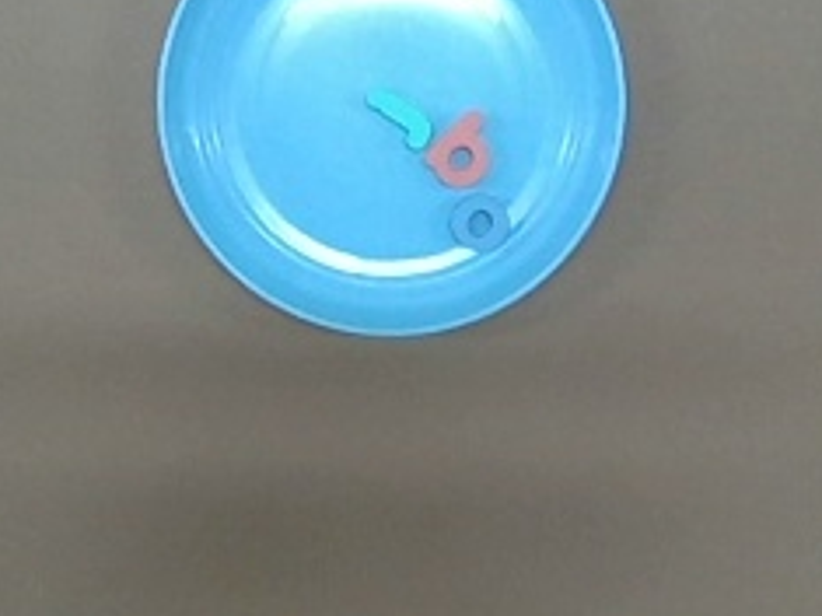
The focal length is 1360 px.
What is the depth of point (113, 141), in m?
0.595
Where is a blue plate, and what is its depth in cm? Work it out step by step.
Position in the image: (393, 64)
Opposite edges: (159, 101), (624, 101)
Apparent size = 624 − 159 = 465 px
Physical size ≈ 19.8 cm
Distance from the camera = focal length × physical size ÷ apparent size = 1360 × 19.8 ÷ 465 = 57.9 cm
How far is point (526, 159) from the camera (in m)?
0.591
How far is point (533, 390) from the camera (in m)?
0.608
